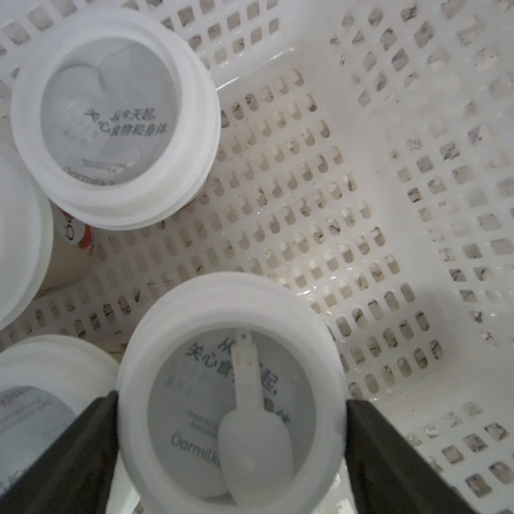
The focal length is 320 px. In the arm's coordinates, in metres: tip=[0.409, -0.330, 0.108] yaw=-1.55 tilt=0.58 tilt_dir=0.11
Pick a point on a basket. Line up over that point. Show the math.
Basket: pixel (512, 137)
Spot straight below the gripper: (231, 399)
Offset right in the image: about 0.091 m
Offset up in the image: about 0.078 m
Image right, in the arm's axes = (cos(yaw), sin(yaw)) = (cos(-1.55), sin(-1.55)) = (0.021, -1.000)
Image up, in the arm's axes = (-sin(yaw), cos(yaw)) = (1.000, 0.021)
Move = offset right * image right + offset up * image up = 0.091 * (0.021, -1.000) + 0.078 * (1.000, 0.021) = (0.080, -0.089) m
New position = tip + move = (0.409, -0.330) + (0.080, -0.089) = (0.489, -0.419) m
Length of the move = sqrt(0.080^2 + (-0.089)^2) = 0.120 m
Lined up to begin with (within 0.02 m)? 0.120 >= 0.02, so no
